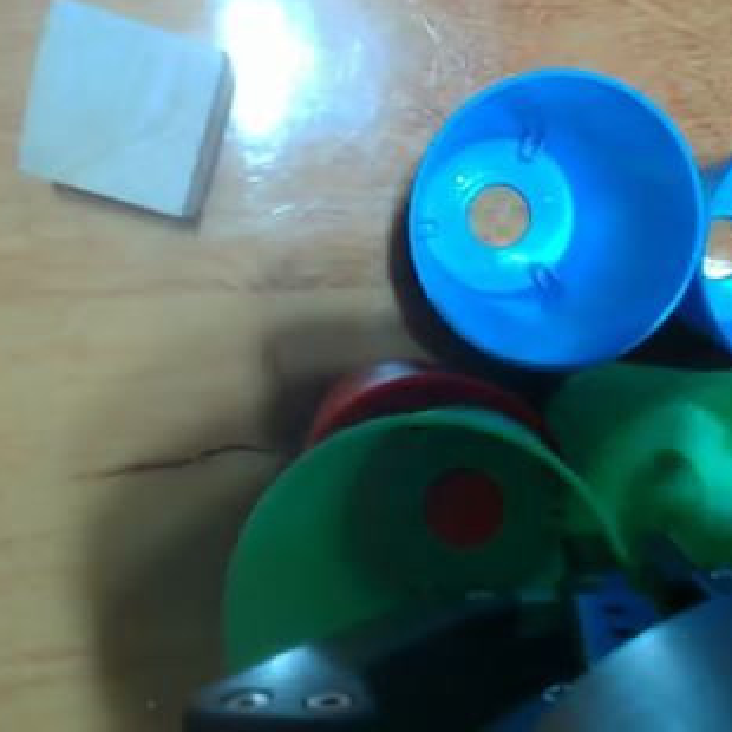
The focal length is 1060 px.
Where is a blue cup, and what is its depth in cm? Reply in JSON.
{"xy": [556, 298], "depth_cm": 35.6}
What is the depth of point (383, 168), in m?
0.356
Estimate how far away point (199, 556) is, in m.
0.363
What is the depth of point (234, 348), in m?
0.356
